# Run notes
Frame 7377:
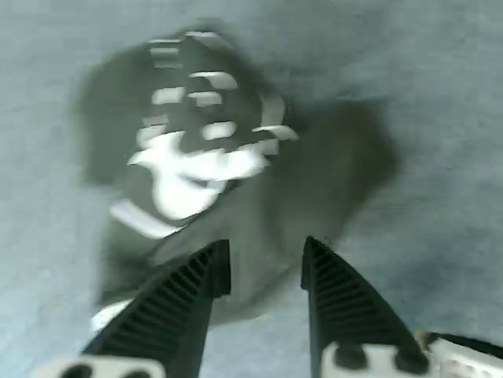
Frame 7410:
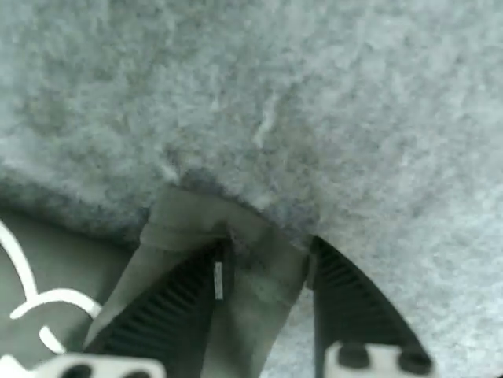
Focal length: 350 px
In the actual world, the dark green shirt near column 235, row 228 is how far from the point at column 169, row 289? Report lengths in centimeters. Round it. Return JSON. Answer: {"value_cm": 3}
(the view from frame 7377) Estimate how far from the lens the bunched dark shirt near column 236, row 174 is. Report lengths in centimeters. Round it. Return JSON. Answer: {"value_cm": 26}
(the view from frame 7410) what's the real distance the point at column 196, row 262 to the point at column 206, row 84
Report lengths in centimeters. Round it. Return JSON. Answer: {"value_cm": 5}
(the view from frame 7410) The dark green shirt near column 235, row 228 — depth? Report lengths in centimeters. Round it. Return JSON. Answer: {"value_cm": 11}
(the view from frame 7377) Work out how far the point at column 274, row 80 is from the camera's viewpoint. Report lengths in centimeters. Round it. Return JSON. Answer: {"value_cm": 25}
